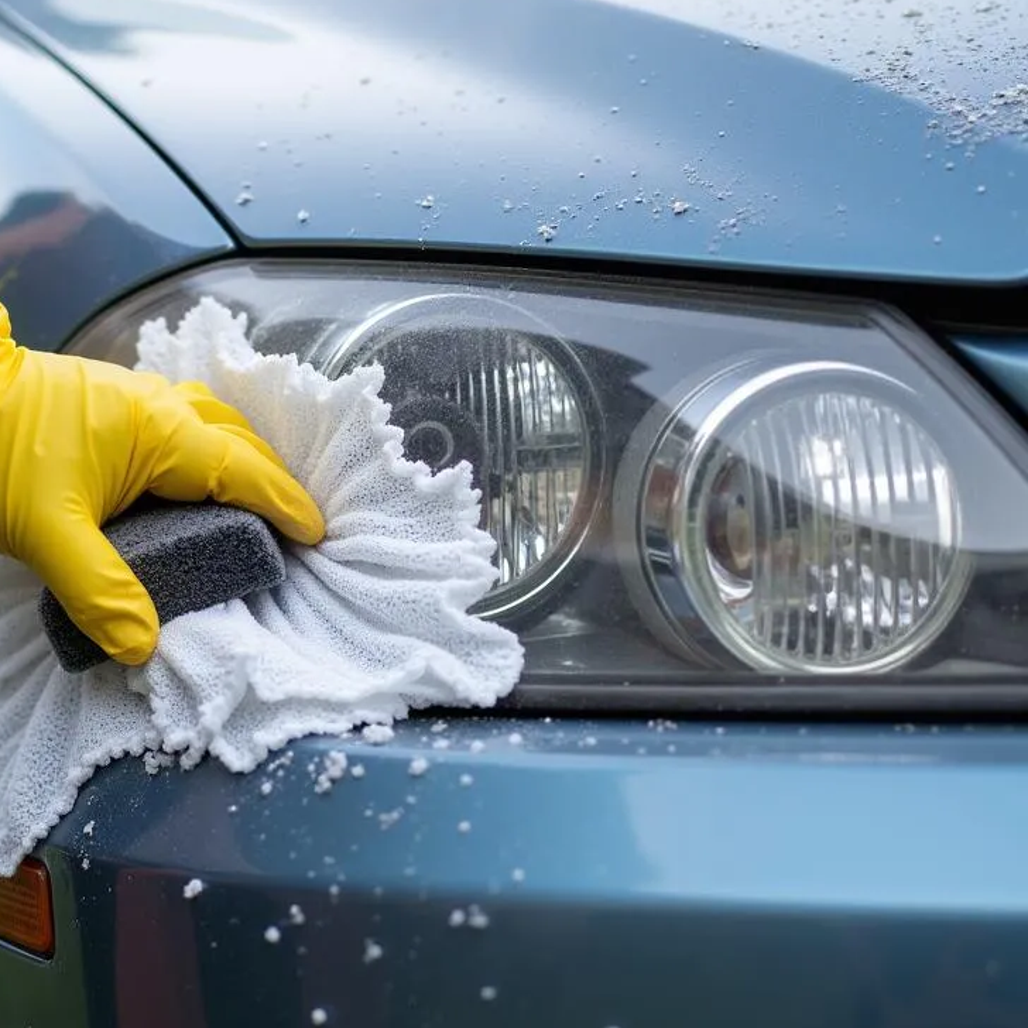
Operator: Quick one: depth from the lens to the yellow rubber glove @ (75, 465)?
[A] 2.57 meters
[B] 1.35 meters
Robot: B
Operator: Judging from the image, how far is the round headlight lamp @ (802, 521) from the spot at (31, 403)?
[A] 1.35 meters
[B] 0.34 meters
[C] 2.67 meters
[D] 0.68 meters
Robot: B
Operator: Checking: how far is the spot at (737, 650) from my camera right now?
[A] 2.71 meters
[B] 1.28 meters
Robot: B
